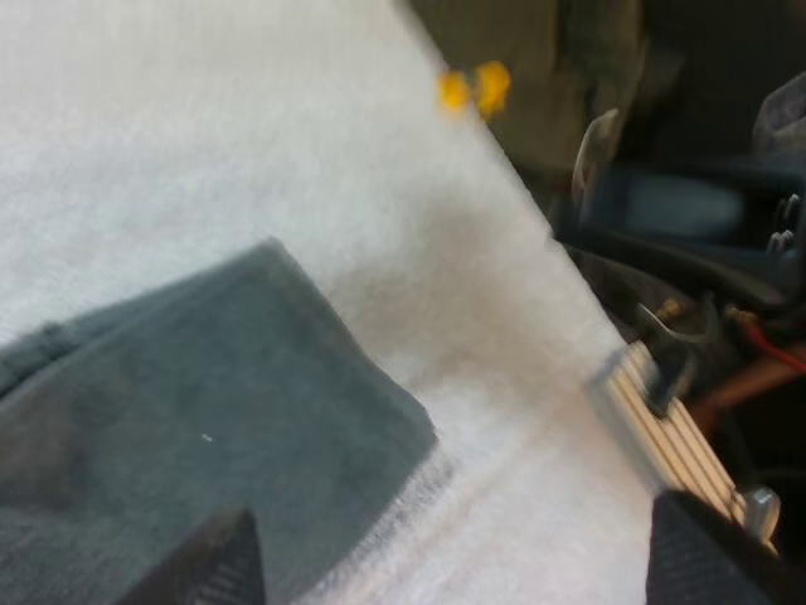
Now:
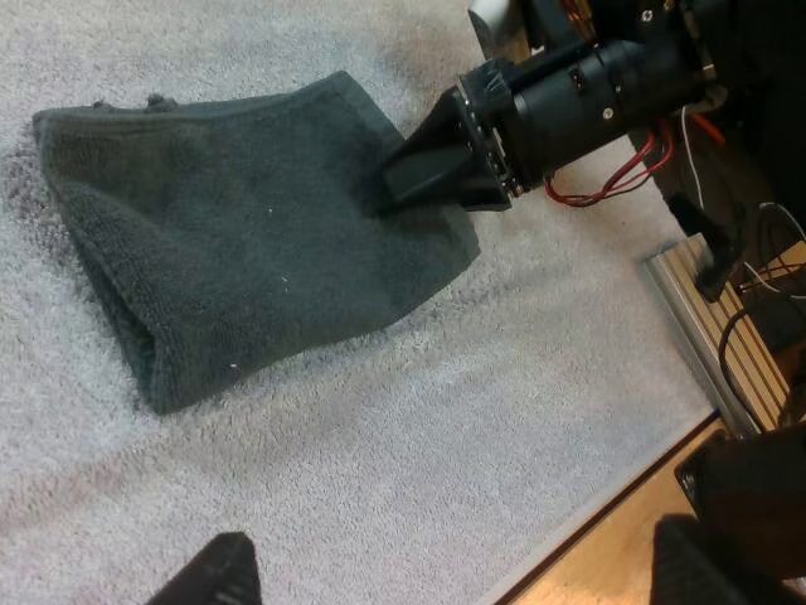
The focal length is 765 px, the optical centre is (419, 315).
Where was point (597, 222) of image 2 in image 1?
[540, 348]
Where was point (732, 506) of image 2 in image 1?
out of view
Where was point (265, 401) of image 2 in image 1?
out of view
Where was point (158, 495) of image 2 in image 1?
out of view
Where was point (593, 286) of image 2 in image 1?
[550, 427]
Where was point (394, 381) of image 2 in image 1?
out of view
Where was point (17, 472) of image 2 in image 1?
out of view
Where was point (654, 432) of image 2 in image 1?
[629, 588]
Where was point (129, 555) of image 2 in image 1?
out of view
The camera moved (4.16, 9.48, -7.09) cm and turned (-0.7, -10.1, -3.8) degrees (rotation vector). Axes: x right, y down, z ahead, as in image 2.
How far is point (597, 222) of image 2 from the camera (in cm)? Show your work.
Match in image 1: (540, 348)
Lens distortion: small
Without the rotation = (540, 348) rotated by (0.7, 10.1, 3.8) degrees = (681, 353)
Disparity in y = 353 - 222 = 131 px
Pixels from centre = 353 - 315 = 38 px
Depth = (focal length * move down - pixels from centre * move ahead) / disparity = (765 * 9.48 - 38 * (-7.09)) / 131 = (7252.2 - (-269.42)) / 131 = 7521.62 / 131 = 57.4 cm
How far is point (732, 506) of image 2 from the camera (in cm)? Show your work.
Match in image 1: out of view, so can't triangulate
Depth ~ 46.8 cm
